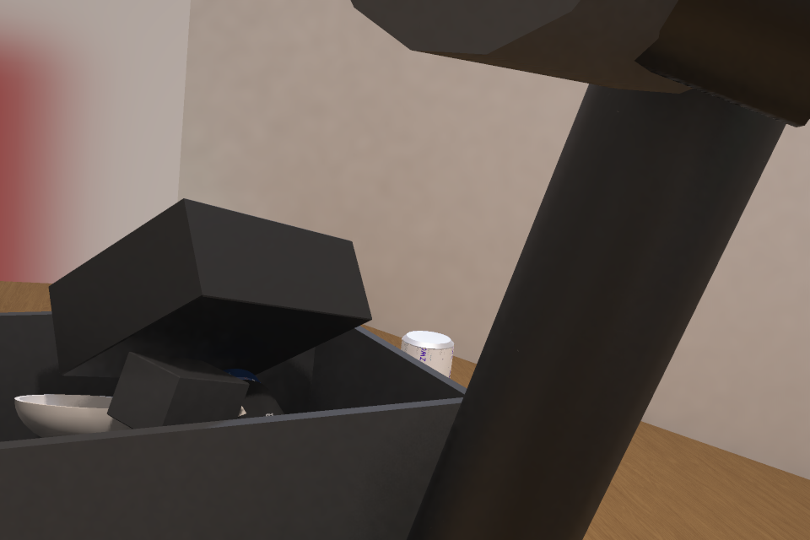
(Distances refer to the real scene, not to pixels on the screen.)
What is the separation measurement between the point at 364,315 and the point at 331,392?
150mm

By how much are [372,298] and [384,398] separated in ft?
13.500

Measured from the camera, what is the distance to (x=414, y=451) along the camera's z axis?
577 millimetres

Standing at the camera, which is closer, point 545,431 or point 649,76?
point 649,76

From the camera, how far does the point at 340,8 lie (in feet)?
15.811

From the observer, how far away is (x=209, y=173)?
5695 millimetres

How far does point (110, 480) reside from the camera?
473 mm

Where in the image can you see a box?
(174, 392)

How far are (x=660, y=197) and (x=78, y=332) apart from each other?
0.431 m

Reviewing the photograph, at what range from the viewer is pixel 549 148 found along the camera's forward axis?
4010 millimetres

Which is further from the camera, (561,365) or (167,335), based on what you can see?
(167,335)

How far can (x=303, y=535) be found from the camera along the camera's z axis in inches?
21.51

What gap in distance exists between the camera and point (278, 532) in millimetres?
536

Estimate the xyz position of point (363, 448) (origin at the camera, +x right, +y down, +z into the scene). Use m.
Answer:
(-0.027, 0.114, 0.555)

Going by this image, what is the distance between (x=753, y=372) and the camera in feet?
11.393

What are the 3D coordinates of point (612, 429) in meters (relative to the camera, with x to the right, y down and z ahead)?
(0.080, 0.062, 0.338)

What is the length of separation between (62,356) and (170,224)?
5.23 inches

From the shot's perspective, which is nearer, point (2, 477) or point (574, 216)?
point (574, 216)
